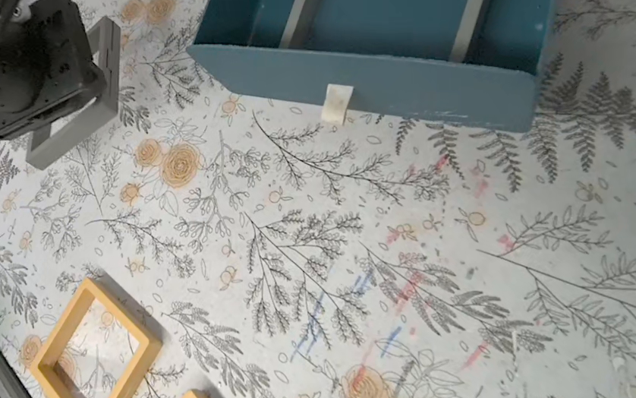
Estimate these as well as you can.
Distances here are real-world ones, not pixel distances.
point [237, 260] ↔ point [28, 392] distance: 24.0 cm
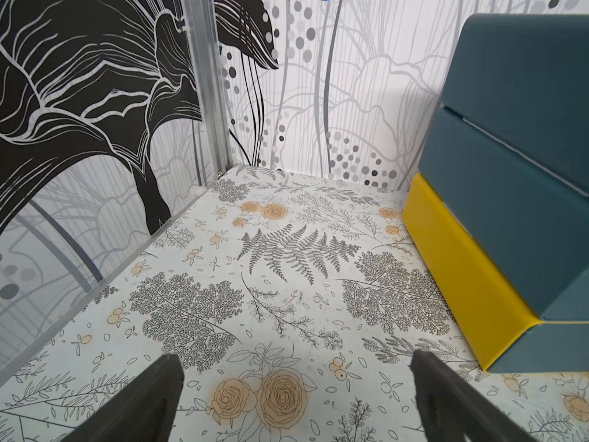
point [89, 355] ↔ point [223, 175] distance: 30.8 cm
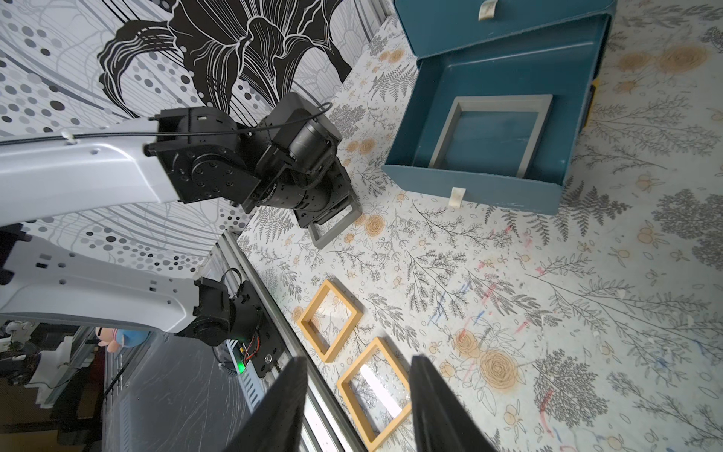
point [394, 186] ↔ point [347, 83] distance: 36.9 cm
